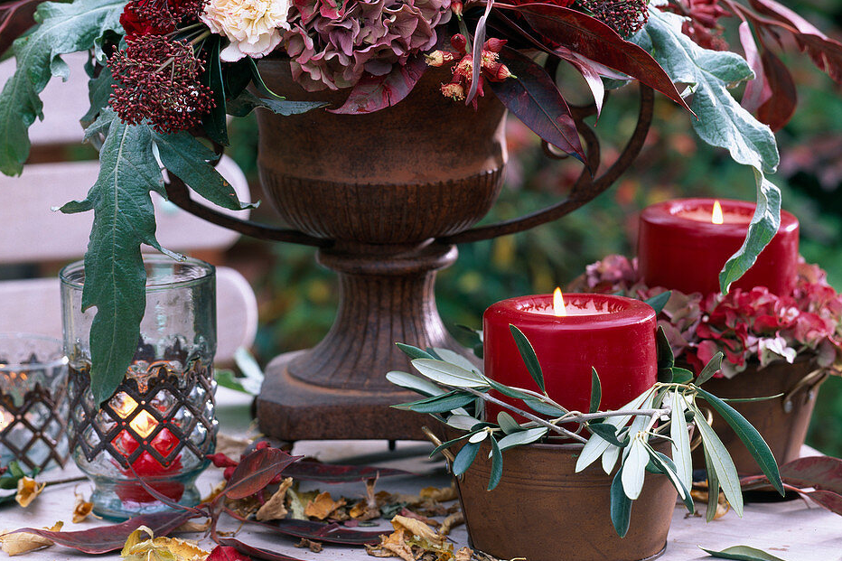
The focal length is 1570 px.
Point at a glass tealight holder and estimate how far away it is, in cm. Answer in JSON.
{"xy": [148, 396], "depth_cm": 96.4}
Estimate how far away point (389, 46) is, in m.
0.886
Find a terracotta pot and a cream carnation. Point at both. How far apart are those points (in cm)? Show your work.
Terracotta pot: pixel (373, 242), depth ≈ 101.9 cm
Cream carnation: pixel (247, 2), depth ≈ 88.2 cm
Offset in the image plane ≈ 15.8 cm
Depth offset = 101.9 - 88.2 = 13.7 cm
Distance = sqrt(offset in the image plane^2 + depth offset^2) = sqrt(15.8^2 + 13.7^2) = 20.9 cm
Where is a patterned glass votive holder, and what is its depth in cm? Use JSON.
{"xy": [2, 399], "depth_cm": 105.7}
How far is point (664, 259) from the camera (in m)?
1.026
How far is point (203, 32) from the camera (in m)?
0.921
